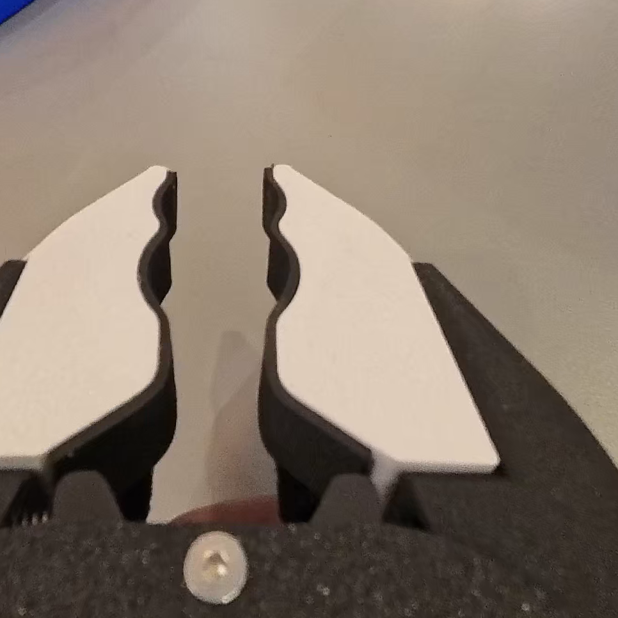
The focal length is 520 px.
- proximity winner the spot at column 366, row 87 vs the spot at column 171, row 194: The spot at column 171, row 194.
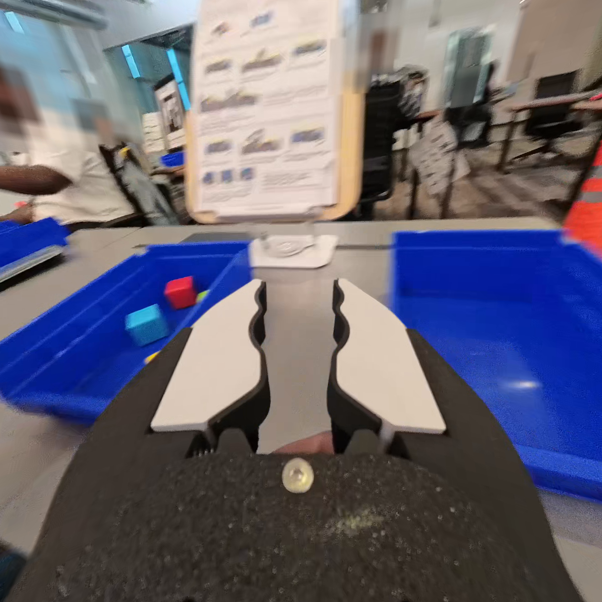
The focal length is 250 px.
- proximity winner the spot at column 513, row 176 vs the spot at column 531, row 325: The spot at column 531, row 325.
